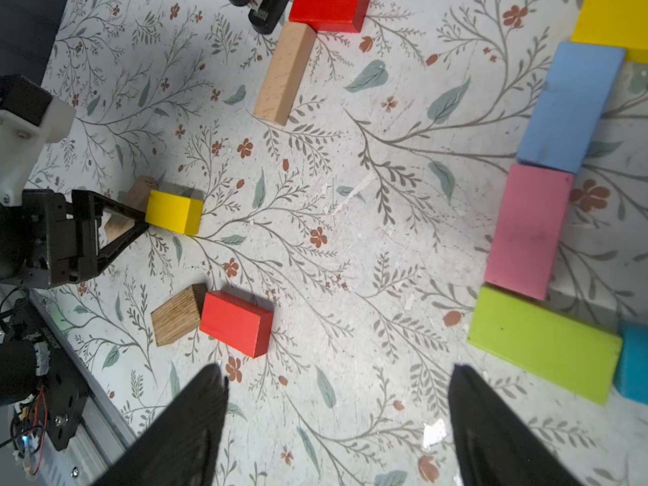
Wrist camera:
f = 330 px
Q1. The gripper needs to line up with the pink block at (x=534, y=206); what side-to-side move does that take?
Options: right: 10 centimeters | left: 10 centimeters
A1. right: 10 centimeters

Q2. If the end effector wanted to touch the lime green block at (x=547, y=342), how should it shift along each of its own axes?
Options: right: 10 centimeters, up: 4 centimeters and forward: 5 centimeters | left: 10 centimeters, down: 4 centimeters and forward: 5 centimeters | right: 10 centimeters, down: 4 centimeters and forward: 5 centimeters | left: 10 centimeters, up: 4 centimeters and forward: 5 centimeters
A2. right: 10 centimeters, down: 4 centimeters and forward: 5 centimeters

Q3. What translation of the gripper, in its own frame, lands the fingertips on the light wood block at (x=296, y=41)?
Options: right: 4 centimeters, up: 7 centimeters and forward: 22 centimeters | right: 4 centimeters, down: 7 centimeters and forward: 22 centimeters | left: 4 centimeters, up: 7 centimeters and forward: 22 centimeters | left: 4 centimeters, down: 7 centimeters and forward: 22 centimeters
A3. left: 4 centimeters, up: 7 centimeters and forward: 22 centimeters

